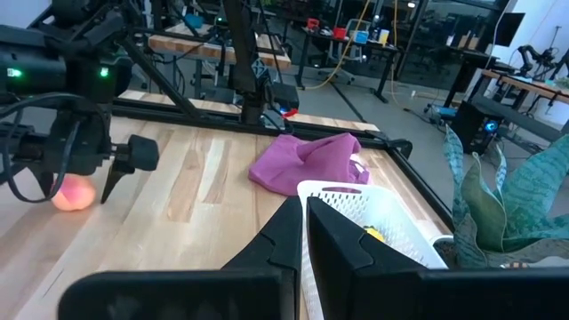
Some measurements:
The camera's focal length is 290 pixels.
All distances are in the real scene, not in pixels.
The distance separating the point at (290, 264) and the point at (307, 164) is roughly 21.3 inches.
Of the pair the point at (290, 264) and the point at (509, 94), the one farther out is the point at (509, 94).
The point at (238, 197) and the point at (138, 221) differ in depth, and the closer of them is the point at (138, 221).
From the camera's viewpoint, the farther of the point at (307, 164) and the point at (118, 166) is the point at (307, 164).
Along the camera's viewing axis, the point at (77, 252) is 14.5 inches out.
